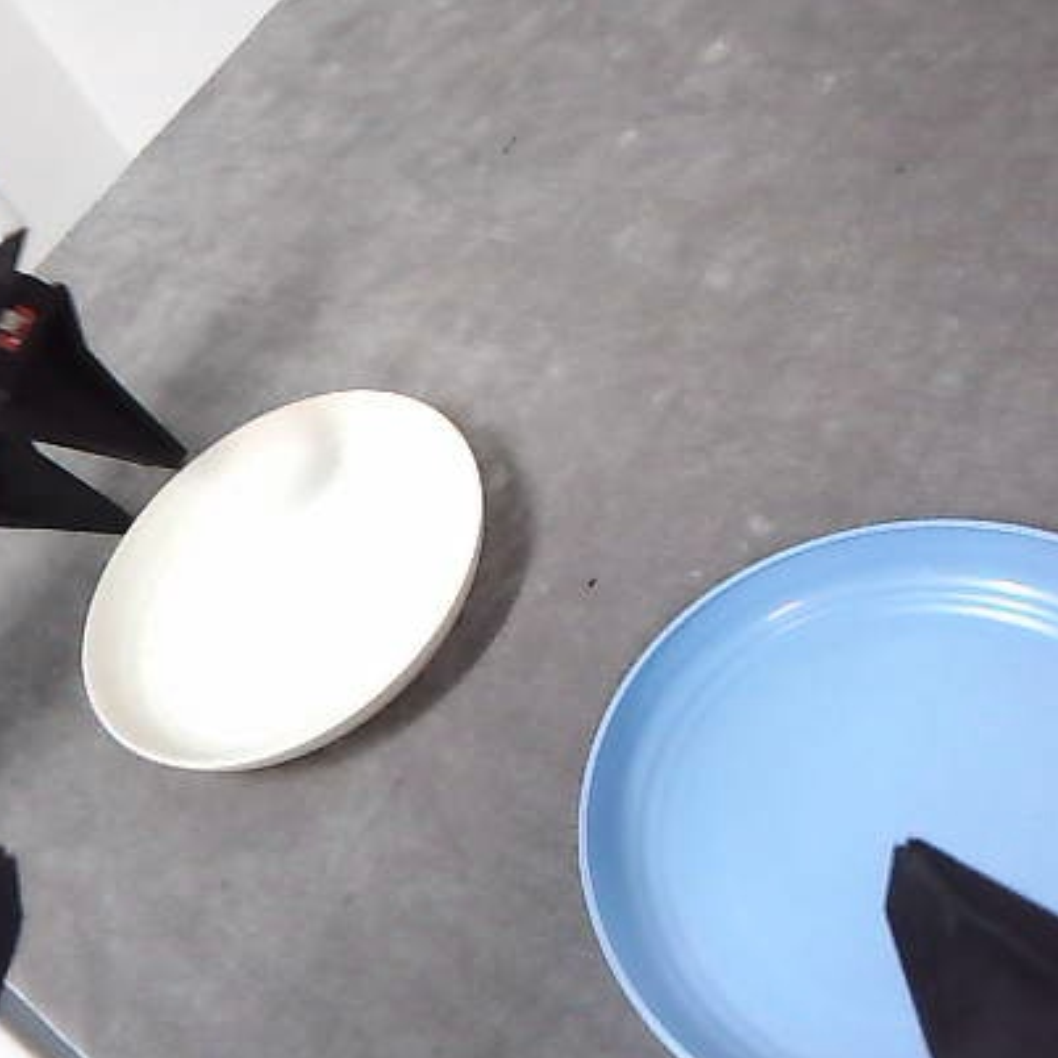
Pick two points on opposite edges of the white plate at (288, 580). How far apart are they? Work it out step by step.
True size ≈ 19.3 cm
Edge pixels: (126, 744), (448, 422)
Apparent size = sqrt((448 - 126)^2 + (744 - 422)^2) = 455 px
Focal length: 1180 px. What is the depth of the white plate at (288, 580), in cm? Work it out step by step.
Depth = focal length * true size / apparent size = 1180 * 19.3 / 455 = 50.1 cm
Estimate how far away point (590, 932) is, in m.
0.389
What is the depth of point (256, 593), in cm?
54.6
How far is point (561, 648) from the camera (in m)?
0.456
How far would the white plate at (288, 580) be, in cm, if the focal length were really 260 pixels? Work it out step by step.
Depth = focal length * true size / apparent size = 260 * 19.3 / 455 = 11.0 cm
